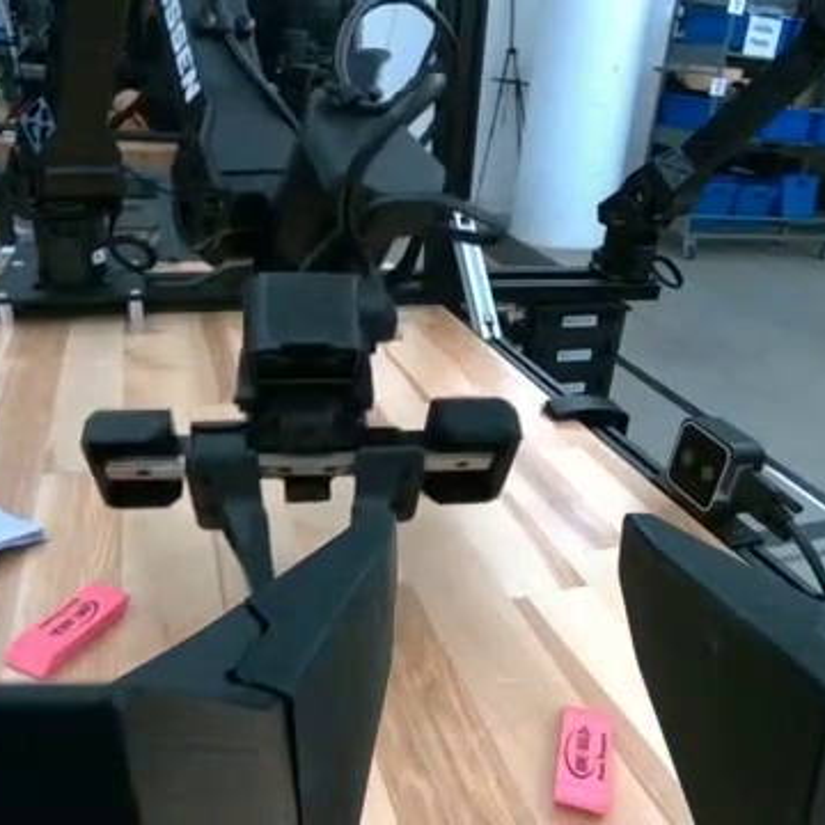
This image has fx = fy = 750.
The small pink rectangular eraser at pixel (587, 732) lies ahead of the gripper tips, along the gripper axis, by 127mm.
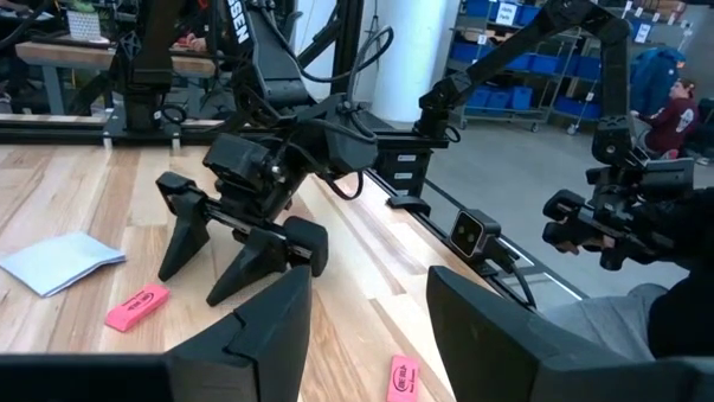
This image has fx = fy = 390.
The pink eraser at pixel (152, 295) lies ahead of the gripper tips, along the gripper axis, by 180mm.
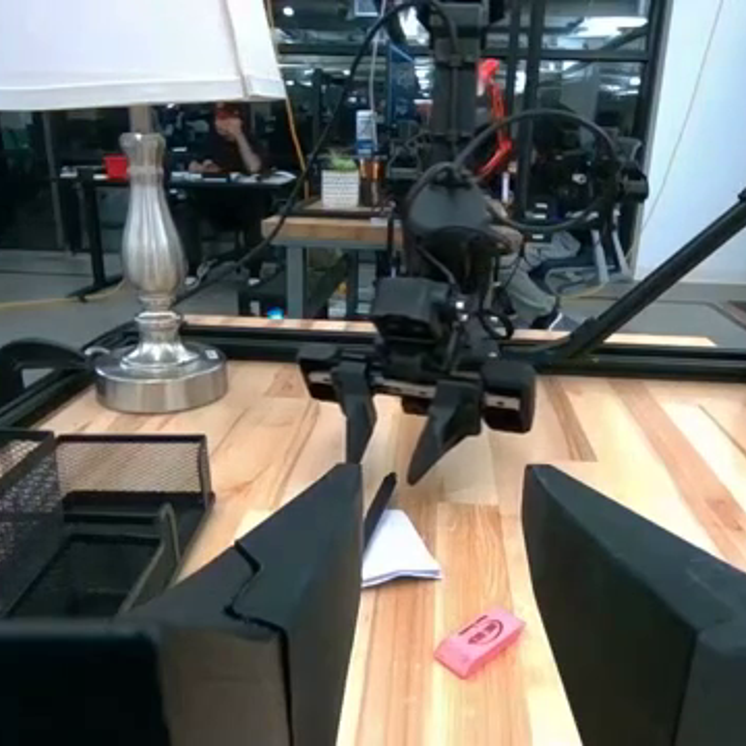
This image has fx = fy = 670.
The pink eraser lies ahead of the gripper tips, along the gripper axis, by 173mm.
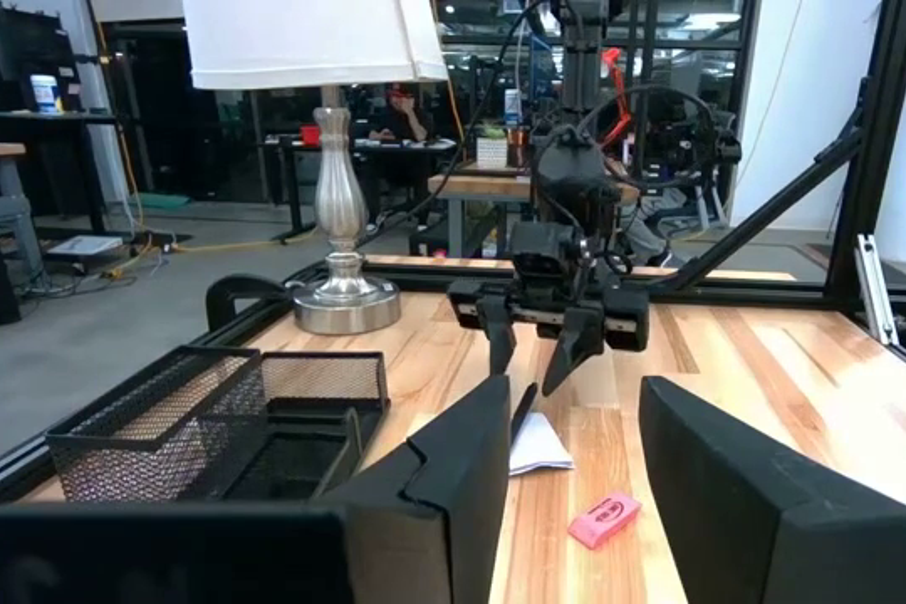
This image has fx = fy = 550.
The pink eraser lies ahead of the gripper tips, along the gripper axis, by 173mm.
